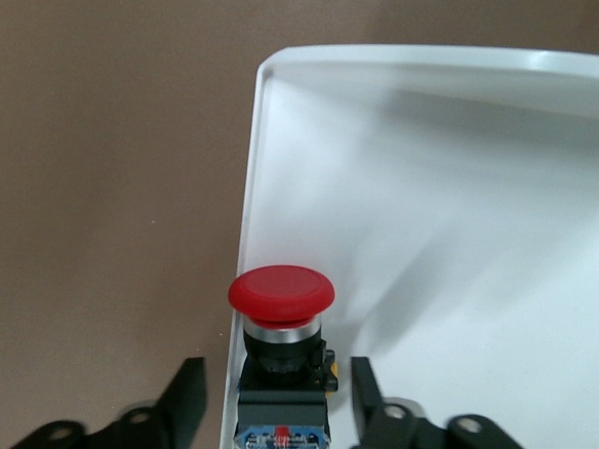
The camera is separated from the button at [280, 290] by 0.144 metres.
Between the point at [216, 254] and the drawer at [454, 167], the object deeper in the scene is the point at [216, 254].
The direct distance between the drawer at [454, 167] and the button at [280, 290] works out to 0.101 metres.
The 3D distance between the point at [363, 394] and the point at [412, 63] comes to 0.107 metres.
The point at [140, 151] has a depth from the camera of 0.305 metres.
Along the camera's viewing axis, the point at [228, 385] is 0.167 metres out.
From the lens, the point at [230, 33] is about 0.285 metres away.
